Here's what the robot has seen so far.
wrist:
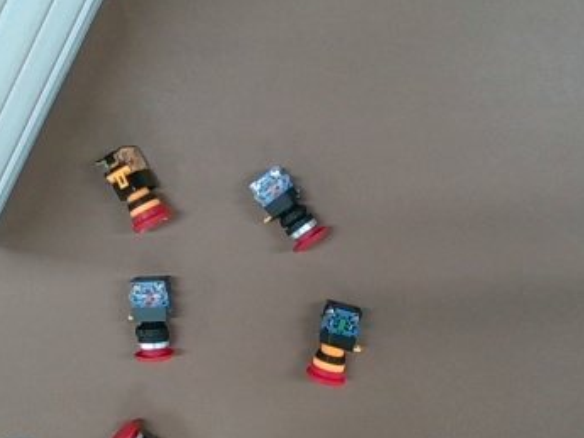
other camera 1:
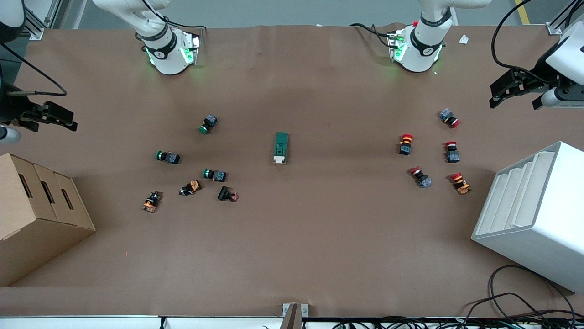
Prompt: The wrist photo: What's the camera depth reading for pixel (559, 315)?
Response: 25.3 inches

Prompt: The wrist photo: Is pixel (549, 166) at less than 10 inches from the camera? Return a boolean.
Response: false

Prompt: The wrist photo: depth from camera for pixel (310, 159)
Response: 24.3 inches

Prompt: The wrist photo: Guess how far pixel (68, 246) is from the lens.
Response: 24.4 inches

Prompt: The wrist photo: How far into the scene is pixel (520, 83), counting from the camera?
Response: 24.2 inches

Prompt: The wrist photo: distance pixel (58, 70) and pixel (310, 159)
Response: 9.5 inches

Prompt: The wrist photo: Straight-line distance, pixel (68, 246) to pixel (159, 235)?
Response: 3.5 inches

